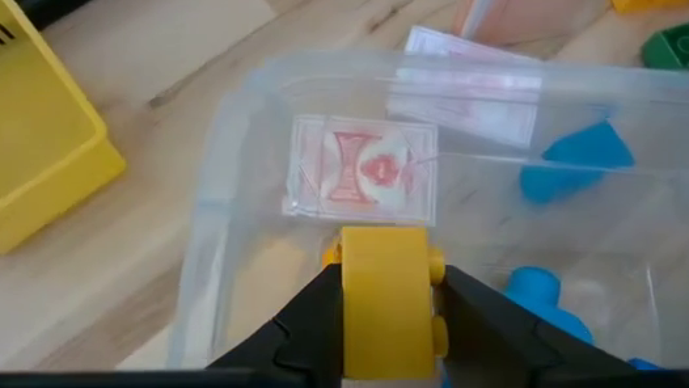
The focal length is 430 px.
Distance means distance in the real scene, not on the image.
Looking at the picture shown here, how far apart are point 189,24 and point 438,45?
177 mm

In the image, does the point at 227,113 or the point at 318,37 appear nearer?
the point at 227,113

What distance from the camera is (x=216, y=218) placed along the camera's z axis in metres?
0.113

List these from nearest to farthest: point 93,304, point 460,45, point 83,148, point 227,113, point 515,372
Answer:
1. point 515,372
2. point 227,113
3. point 83,148
4. point 93,304
5. point 460,45

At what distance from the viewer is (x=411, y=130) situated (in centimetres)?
26.5

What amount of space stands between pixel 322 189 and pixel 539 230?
0.456ft

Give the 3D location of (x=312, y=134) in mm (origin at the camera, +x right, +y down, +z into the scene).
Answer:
(-20, -36, 264)

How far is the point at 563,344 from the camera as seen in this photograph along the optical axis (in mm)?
63

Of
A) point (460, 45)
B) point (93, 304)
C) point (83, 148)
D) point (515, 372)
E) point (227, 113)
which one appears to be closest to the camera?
point (515, 372)

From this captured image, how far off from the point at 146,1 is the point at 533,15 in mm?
274

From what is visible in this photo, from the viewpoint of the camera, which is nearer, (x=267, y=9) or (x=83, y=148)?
(x=83, y=148)

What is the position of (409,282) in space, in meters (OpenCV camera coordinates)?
(0.014, 0.019, 0.088)

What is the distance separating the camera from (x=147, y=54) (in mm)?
302

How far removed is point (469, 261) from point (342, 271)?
18.0 centimetres

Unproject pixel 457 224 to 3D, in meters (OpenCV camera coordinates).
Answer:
(0.072, 0.020, 0.266)

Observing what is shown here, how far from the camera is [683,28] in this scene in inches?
11.30

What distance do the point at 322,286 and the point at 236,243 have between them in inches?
1.43

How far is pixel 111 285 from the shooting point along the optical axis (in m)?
0.254

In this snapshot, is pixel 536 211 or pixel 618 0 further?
pixel 618 0

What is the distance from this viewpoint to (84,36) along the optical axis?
307 millimetres

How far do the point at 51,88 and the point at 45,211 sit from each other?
0.095m

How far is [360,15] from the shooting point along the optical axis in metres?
0.314

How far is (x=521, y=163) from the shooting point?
277 millimetres
